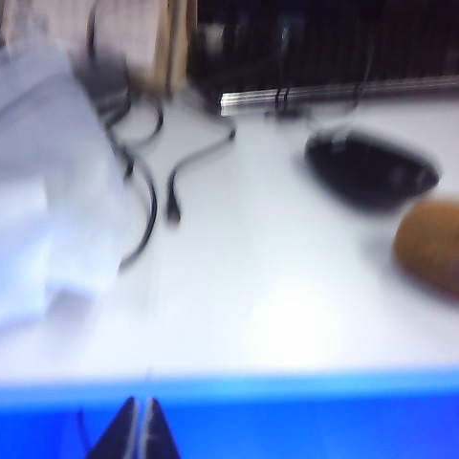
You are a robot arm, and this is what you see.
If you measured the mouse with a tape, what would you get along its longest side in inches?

Estimated 4.1 in.

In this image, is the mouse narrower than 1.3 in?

No

